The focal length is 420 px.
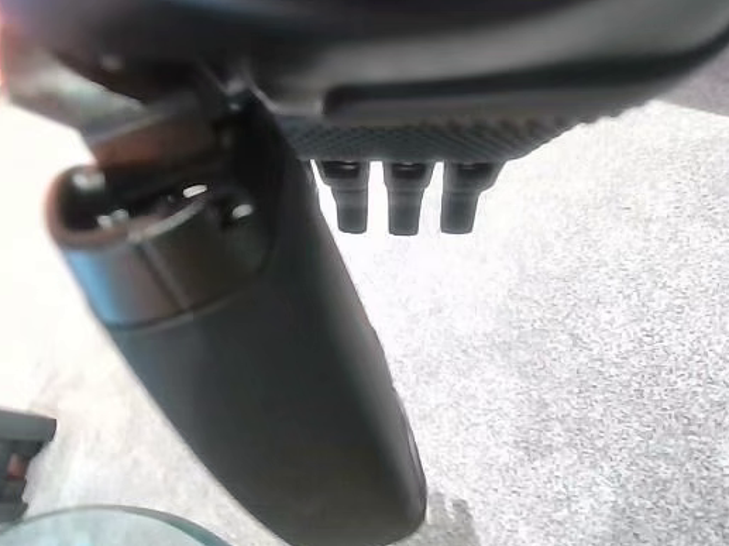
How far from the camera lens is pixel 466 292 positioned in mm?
560

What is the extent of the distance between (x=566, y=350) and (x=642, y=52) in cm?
47.1

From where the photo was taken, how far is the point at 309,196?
0.202 feet

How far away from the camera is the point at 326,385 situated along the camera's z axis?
69mm

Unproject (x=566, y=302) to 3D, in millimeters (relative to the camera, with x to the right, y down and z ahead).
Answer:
(232, 34, 486)

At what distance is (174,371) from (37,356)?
129.2 centimetres

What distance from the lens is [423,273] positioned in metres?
0.61

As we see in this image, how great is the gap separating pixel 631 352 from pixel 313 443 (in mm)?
463

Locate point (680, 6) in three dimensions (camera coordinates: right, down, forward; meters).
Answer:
(0.037, -0.031, 0.049)

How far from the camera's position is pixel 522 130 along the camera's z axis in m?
0.07

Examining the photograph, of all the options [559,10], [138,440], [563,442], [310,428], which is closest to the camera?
[559,10]

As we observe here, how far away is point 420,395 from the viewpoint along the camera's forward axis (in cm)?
54.1

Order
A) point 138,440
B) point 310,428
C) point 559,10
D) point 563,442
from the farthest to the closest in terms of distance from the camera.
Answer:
1. point 138,440
2. point 563,442
3. point 310,428
4. point 559,10

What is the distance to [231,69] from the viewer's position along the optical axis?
0.170 feet

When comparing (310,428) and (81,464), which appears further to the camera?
(81,464)

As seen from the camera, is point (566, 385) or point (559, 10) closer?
point (559, 10)

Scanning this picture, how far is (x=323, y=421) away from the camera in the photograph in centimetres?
7.3

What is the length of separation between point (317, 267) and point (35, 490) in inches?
43.79

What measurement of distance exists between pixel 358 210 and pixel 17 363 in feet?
4.33

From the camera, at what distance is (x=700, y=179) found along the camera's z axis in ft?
1.51

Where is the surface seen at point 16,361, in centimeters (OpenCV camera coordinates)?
(-89.3, 22.8, 111.6)

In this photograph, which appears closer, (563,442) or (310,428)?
(310,428)
